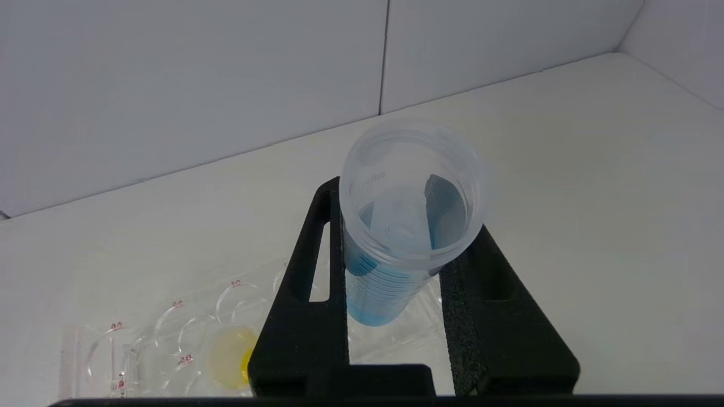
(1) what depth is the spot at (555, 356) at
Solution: Maybe 6.6 cm.
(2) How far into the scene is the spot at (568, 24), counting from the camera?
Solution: That's 46.9 cm.
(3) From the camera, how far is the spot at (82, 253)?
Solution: Maybe 33.9 cm.
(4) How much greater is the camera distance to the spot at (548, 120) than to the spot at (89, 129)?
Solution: It's 14.6 cm farther away.
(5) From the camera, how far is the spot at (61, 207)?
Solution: It's roughly 36.9 cm from the lens.
